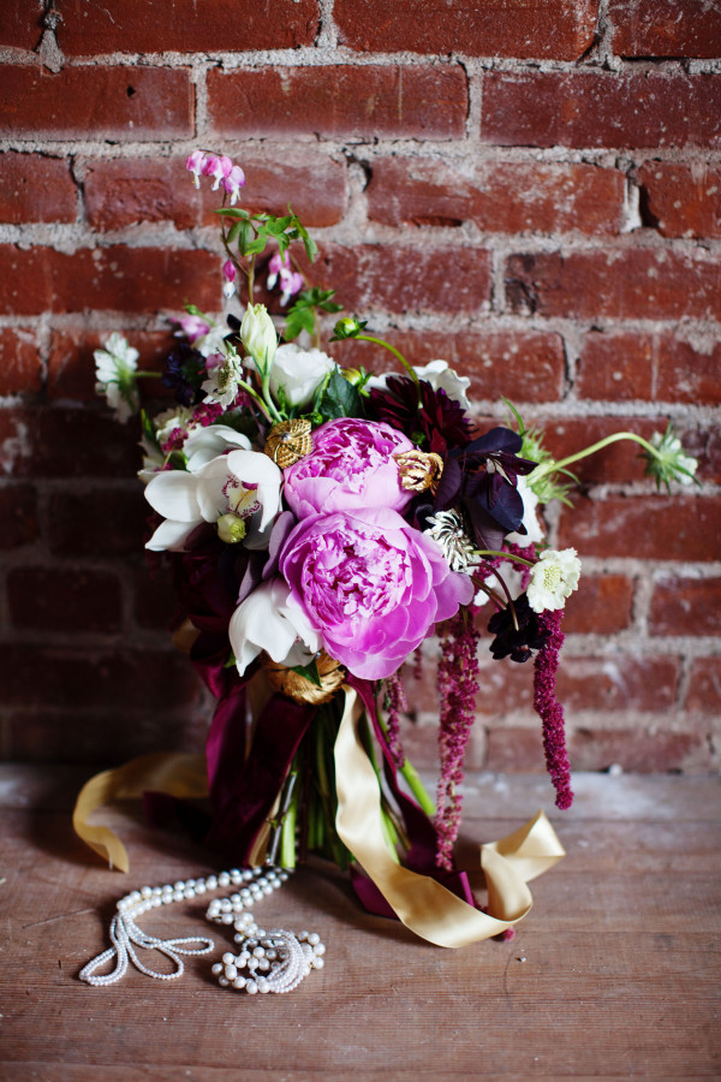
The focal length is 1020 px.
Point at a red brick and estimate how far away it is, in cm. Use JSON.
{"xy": [197, 206], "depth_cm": 78.5}
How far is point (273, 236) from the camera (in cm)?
65.7
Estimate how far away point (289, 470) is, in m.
0.62
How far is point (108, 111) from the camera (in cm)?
77.2
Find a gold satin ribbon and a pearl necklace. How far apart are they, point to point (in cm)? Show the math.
Gold satin ribbon: pixel (357, 837), depth ~ 69.6 cm
Pearl necklace: pixel (257, 944), depth ~ 67.1 cm
Gap across the image ~ 9.1 cm
Depth gap = 69.6 - 67.1 = 2.5 cm
Distance = sqrt(gap across the image**2 + depth gap**2) = sqrt(9.1**2 + 2.5**2) = 9.4 cm
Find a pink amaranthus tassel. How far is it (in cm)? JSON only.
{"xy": [454, 729], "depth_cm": 66.9}
